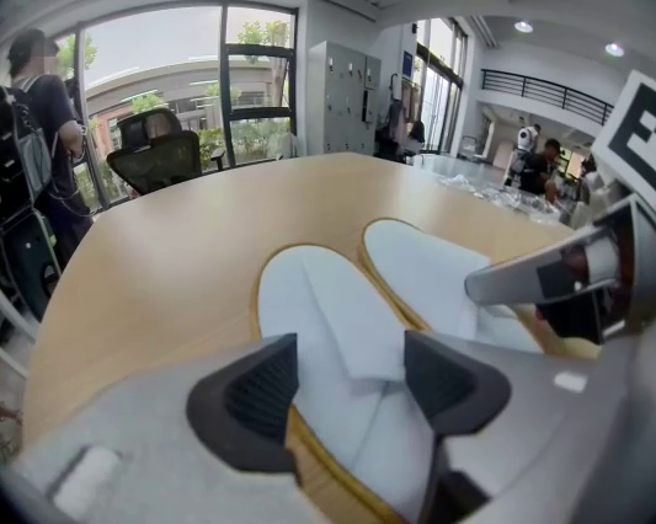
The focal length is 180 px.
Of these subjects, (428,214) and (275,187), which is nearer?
(428,214)

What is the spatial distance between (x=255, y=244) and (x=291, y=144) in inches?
93.74

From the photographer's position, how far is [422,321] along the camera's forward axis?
0.368 ft

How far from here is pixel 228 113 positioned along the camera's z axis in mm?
1597

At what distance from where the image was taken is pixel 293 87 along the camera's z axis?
1.779 meters

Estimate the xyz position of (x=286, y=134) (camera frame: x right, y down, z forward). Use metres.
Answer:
(-0.552, -1.586, 1.994)

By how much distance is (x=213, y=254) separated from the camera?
0.193 m

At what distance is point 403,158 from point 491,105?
16.277 ft

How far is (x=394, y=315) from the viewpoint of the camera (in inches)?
4.36

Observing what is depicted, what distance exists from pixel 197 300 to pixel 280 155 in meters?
2.417

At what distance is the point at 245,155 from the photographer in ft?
6.730

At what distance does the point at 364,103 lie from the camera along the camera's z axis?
178.2 centimetres

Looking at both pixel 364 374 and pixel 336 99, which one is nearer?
pixel 364 374

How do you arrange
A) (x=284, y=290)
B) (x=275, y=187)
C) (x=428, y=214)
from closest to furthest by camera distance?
(x=284, y=290) → (x=428, y=214) → (x=275, y=187)

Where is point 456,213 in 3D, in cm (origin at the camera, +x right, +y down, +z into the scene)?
(22.7, -8.3, 27.8)

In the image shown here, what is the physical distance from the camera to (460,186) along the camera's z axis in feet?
1.304

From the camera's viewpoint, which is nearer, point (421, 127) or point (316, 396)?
point (316, 396)

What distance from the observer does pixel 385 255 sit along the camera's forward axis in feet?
0.455

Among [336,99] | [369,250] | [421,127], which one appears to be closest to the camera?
[369,250]

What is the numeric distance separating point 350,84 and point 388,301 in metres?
2.492

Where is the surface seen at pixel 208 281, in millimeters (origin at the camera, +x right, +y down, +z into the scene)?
(-114, 20, 163)

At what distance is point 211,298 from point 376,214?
233mm

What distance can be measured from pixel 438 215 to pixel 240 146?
8.235 ft
